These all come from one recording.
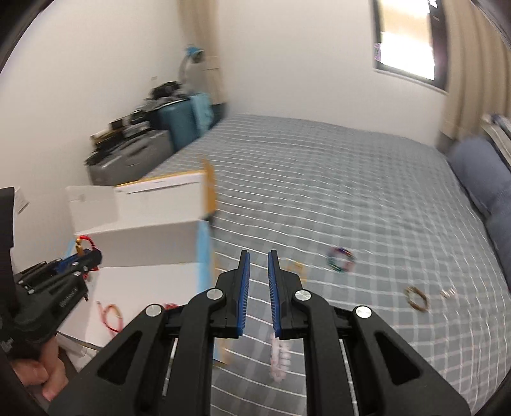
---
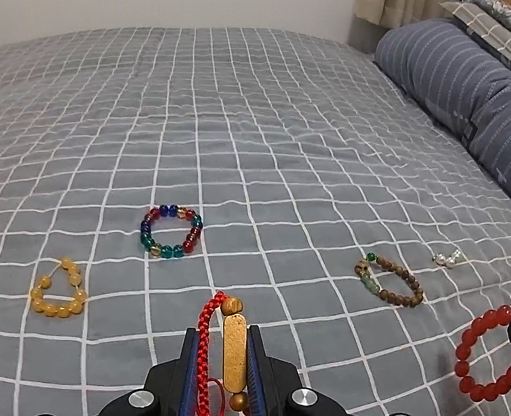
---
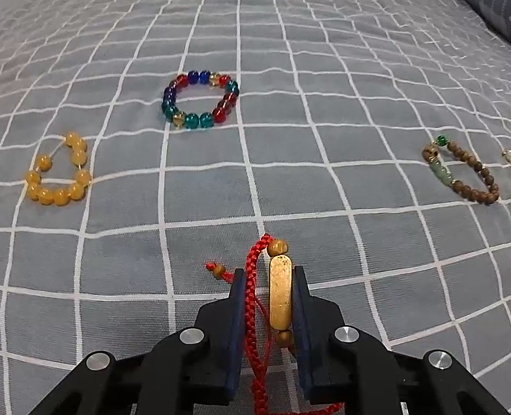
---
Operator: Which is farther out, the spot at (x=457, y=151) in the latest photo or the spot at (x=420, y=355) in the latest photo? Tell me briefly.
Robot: The farther one is the spot at (x=457, y=151) in the latest photo.
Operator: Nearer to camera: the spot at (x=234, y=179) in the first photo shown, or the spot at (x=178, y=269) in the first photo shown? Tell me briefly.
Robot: The nearer one is the spot at (x=178, y=269) in the first photo shown.
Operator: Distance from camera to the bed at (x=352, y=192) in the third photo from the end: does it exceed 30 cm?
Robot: yep
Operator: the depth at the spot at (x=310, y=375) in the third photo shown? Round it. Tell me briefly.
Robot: 6 cm, roughly.
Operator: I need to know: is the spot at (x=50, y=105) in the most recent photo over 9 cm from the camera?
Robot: yep
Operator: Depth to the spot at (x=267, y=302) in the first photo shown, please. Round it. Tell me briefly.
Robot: Maybe 33 cm.
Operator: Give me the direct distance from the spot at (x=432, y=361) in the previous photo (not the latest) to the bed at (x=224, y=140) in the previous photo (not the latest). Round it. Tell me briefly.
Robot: roughly 37 cm
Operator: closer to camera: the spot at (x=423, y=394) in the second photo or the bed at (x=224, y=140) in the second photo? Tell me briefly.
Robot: The spot at (x=423, y=394) in the second photo sits closer.
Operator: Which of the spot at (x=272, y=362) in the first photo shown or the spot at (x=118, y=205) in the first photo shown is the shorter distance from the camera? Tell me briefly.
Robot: The spot at (x=272, y=362) in the first photo shown.
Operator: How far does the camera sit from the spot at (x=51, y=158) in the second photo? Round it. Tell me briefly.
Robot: The depth is 36 cm.
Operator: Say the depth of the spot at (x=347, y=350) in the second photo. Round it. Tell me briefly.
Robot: That's 21 cm.
